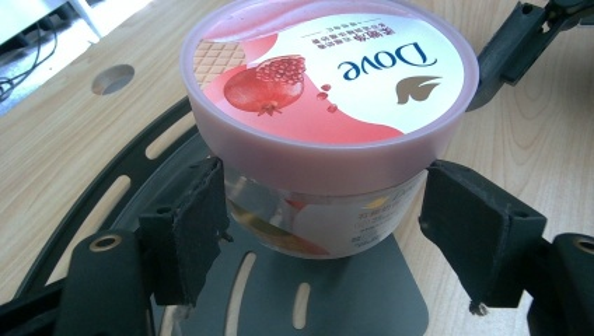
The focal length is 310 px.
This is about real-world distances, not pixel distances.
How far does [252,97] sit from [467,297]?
165 mm

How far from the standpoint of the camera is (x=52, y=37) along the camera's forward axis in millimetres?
1803

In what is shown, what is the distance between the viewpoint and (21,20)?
1713 millimetres

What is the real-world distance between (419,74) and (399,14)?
29 mm

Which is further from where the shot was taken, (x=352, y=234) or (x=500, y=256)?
(x=352, y=234)

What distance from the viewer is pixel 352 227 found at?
0.096 meters

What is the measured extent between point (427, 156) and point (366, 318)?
124 millimetres

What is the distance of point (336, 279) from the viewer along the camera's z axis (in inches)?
7.17

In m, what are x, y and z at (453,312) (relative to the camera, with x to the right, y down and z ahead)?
(0.085, 0.079, 0.165)

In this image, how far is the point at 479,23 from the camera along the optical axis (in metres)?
0.296

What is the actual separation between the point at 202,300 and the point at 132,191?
102 mm

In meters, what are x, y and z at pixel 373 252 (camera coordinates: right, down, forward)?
(0.047, 0.052, 0.187)

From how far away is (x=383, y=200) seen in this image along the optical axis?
8.7 cm

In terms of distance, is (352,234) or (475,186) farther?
(352,234)

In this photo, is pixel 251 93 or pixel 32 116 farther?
pixel 32 116

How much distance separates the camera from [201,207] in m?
0.078

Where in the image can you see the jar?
(329, 105)

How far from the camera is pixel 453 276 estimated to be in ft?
0.573
